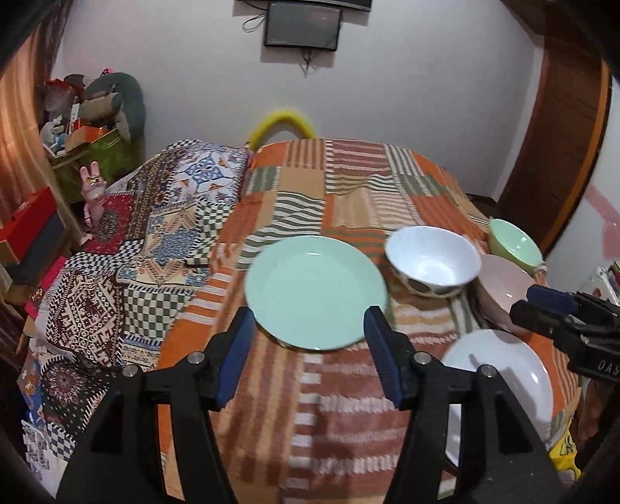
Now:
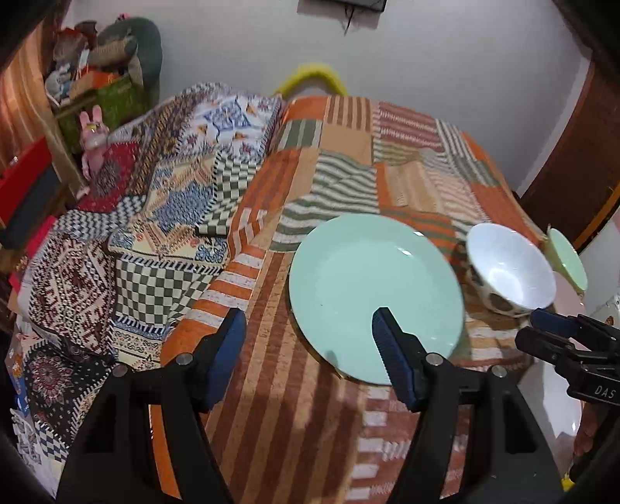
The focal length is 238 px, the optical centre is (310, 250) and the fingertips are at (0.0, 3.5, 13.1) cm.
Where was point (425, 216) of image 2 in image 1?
[359, 231]
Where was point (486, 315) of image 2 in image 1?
[413, 299]
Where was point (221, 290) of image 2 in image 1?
[202, 298]
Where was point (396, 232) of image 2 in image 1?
[328, 245]
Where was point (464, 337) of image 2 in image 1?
[388, 317]
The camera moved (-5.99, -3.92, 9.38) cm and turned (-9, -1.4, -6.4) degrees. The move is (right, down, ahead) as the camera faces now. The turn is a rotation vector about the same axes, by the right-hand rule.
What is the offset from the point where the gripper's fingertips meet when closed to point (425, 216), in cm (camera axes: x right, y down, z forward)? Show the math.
Same point in image 1: (359, 231)
Lens distortion: too large to triangulate
Estimated depth ≈ 30.5 cm
Right of the camera ≈ 16.2 cm
Down from the camera ≈ -4.8 cm
From the fingertips = (right, down, depth) − fingertips = (16.2, -4.8, 30.5) − (0.0, 3.5, 13.1) = (16.2, -8.3, 17.4) cm
Would closing now pinch that exact spot? no
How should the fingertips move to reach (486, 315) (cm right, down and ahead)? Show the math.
Same point in image 1: (413, 299)
Lens distortion: too large to triangulate
Estimated depth ≈ 21.2 cm
Right of the camera ≈ 20.2 cm
Down from the camera ≈ 7.5 cm
From the fingertips = (right, down, depth) − fingertips = (20.2, 7.5, 21.2) − (0.0, 3.5, 13.1) = (20.2, 4.0, 8.1) cm
Would closing now pinch that exact spot? no
